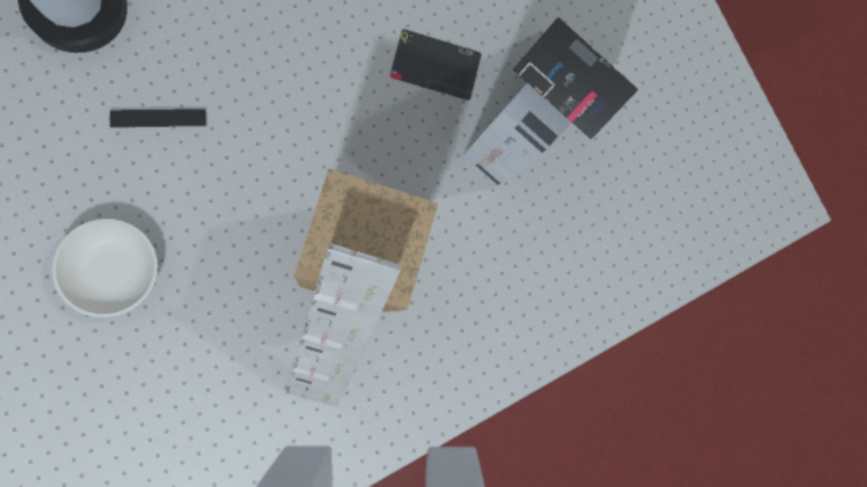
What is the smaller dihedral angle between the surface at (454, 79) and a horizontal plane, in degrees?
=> 0
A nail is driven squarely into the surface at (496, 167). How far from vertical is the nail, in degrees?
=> 90
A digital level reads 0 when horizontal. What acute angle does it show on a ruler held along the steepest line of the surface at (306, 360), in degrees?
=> 61
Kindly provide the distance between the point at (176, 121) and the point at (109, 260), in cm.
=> 14.3
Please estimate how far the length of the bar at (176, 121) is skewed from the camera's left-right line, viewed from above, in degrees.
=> 4
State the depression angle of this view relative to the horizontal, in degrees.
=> 79
